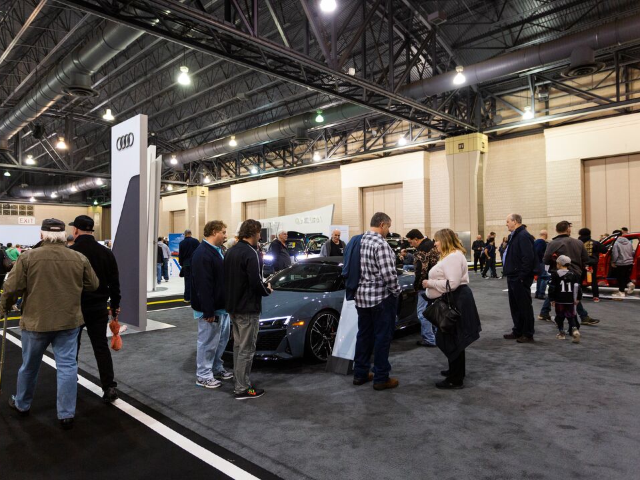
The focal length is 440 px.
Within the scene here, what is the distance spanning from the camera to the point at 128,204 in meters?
6.75

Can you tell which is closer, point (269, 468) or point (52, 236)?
point (269, 468)

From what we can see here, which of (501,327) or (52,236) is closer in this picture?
(52,236)

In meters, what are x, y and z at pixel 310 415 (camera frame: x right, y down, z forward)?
(-0.08, 1.44, 3.59)

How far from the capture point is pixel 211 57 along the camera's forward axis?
48.7 feet

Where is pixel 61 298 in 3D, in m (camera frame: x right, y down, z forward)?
(-1.96, 0.44, 3.28)

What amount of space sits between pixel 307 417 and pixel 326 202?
2238cm

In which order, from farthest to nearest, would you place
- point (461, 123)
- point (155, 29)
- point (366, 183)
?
1. point (366, 183)
2. point (461, 123)
3. point (155, 29)

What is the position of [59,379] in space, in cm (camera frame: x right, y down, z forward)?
(-201, 108, 336)

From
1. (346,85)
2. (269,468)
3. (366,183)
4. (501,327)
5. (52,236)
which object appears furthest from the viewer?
(366,183)

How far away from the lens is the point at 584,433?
315 centimetres

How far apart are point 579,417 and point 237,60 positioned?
970 centimetres

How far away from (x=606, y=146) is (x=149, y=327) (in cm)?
1702

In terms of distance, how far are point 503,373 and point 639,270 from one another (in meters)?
7.41

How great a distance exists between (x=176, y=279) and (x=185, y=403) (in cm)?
1353

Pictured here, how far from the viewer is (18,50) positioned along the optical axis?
14.1 meters

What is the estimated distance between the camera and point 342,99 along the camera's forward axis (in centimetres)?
1296

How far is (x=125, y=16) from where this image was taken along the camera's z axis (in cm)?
854

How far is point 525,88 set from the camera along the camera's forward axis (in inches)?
676

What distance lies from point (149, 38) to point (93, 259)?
38.9 feet

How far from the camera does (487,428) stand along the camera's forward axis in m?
3.27

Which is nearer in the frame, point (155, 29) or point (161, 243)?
point (155, 29)

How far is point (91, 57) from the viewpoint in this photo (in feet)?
36.2
